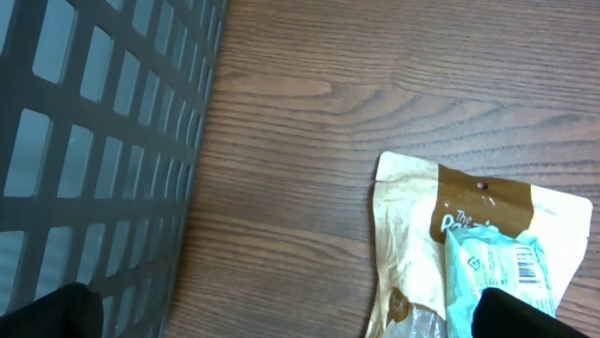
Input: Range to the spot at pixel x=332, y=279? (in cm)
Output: 30.4
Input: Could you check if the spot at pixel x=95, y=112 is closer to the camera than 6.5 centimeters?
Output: no
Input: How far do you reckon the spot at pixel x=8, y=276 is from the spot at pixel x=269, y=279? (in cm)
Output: 21.9
